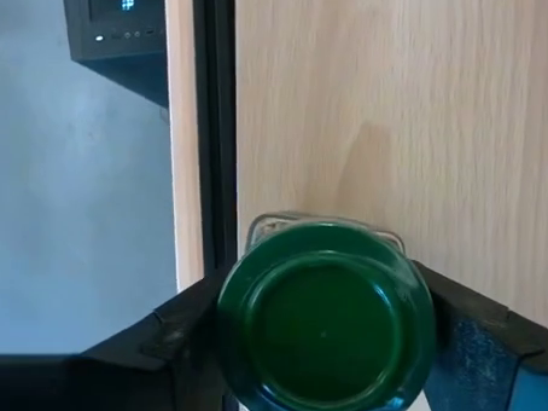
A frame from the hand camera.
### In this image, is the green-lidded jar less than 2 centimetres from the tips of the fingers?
No.

